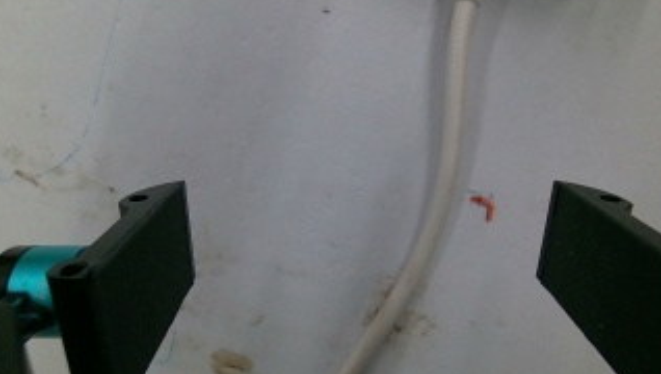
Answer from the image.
(1) Pixel (x=630, y=161): less than 40 cm from camera? Write 1 for yes and 0 for no.
Solution: 1
(2) How far is pixel (x=115, y=28) away from pixel (x=630, y=161)?
Solution: Straight line: 20.0 cm.
(3) What's the depth to pixel (x=80, y=48)?
Solution: Close to 17.0 cm.
